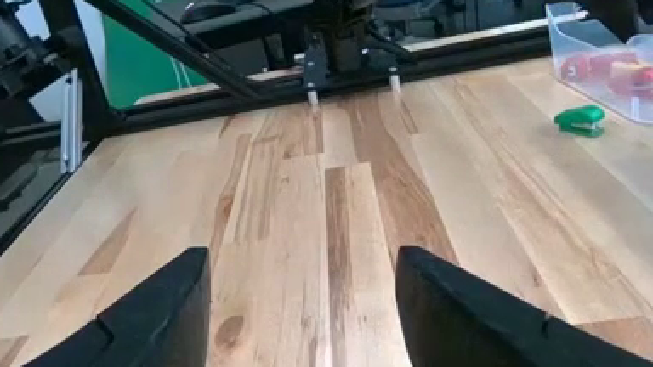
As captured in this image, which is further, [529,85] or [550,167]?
[529,85]

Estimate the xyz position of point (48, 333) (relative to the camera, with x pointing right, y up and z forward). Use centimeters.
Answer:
(-20.1, -10.9, 37.9)

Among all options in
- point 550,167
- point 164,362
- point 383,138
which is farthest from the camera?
point 383,138

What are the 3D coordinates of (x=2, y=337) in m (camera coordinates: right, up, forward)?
(-0.239, -0.114, 0.383)

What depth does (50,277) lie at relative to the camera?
44.8 centimetres

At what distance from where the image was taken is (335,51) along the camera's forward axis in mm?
733

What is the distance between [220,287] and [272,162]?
0.694ft

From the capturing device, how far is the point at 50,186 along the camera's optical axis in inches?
25.05

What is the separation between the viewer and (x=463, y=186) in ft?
1.56

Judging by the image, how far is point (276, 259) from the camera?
42.2cm

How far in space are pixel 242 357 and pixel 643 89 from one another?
404 millimetres

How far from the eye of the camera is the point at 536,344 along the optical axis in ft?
0.23

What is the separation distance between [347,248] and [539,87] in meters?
0.35

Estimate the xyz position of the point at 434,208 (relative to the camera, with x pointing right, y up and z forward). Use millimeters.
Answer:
(84, -19, 452)

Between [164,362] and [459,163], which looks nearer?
[164,362]

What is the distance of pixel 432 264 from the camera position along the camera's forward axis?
9.9cm

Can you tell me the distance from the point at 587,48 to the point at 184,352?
1.813ft

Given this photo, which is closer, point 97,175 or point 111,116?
point 97,175

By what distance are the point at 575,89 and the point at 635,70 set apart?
0.12m

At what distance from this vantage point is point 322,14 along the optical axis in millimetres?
714

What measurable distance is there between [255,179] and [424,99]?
0.24m

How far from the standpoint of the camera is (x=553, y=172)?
0.47 meters

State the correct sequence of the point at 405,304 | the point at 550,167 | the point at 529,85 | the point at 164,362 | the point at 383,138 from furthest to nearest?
the point at 529,85
the point at 383,138
the point at 550,167
the point at 405,304
the point at 164,362
